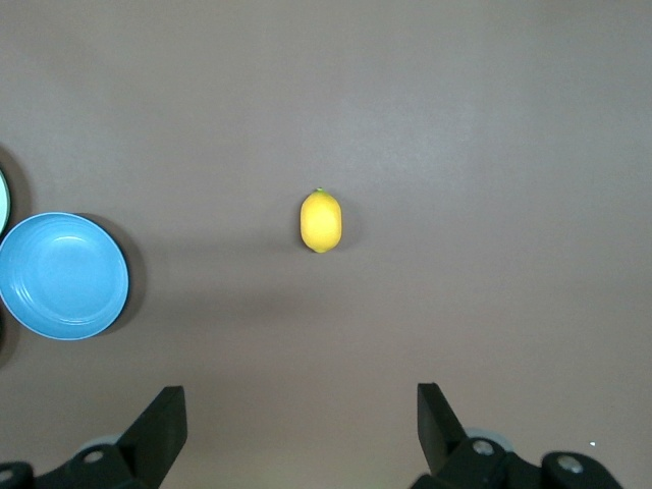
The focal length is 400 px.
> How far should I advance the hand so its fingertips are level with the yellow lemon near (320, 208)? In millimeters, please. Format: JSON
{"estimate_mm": 393}
